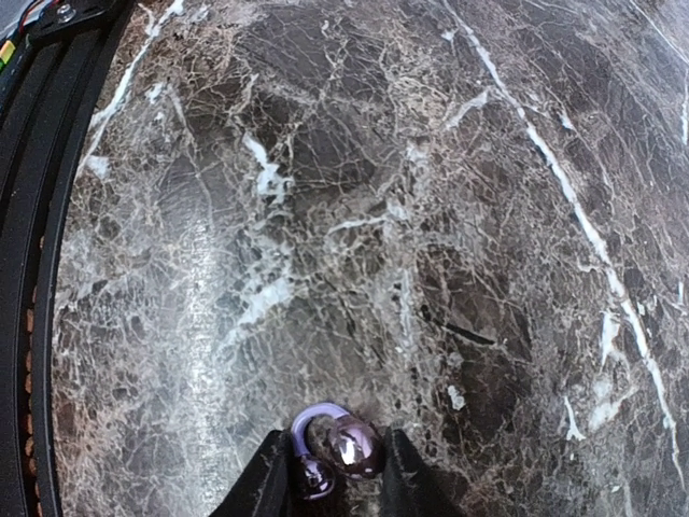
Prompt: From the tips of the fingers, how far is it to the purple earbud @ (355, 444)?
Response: 0.2 inches

